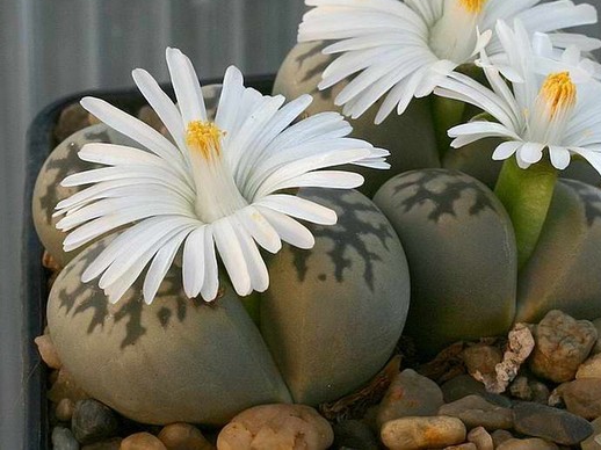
distance camera to the brown pebble seen at <478, 413> (centimetres)	18.8
the white flower seen at <205, 183> camera depth (centimetres)	18.6
the green flower stem seen at <526, 201> depth estimate (centimetres)	20.0
camera-to-pebble seen at <562, 346> distance (centimetres)	19.6
pixel <433, 273> observed depth (centimetres)	19.6
